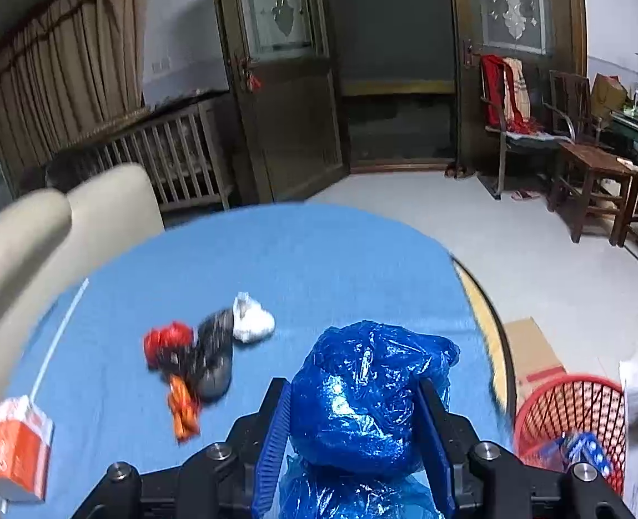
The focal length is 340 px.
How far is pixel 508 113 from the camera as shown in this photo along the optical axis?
2.030 metres

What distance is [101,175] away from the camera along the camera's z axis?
909 mm

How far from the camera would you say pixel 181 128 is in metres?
2.002

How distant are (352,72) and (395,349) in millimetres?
2775

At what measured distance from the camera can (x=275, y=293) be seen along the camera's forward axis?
21.49 inches

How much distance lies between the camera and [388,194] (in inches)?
92.35

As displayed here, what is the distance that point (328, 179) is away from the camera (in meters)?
2.589

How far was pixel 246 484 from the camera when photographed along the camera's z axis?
6.6cm

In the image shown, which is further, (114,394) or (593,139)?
(593,139)

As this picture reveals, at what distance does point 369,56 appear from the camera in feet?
7.678

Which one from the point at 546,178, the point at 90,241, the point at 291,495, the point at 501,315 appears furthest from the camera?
the point at 546,178

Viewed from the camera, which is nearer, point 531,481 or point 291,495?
point 531,481

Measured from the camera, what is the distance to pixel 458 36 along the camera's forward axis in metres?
2.030

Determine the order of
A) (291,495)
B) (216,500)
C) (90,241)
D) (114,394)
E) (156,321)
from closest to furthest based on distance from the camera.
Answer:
(216,500)
(291,495)
(114,394)
(156,321)
(90,241)

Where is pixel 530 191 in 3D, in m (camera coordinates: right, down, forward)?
(1.537, -0.548, 2.152)

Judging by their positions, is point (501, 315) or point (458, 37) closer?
point (501, 315)

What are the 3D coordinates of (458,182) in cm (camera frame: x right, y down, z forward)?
(103.8, -60.2, 239.3)

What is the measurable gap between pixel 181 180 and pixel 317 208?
178.6 centimetres

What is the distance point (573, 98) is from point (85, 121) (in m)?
4.277

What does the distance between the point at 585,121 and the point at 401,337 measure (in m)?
3.065

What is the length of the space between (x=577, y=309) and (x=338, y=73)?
222.5cm

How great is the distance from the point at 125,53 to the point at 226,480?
3.336m

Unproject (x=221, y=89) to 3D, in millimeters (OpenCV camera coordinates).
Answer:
(-739, -1276, 2257)
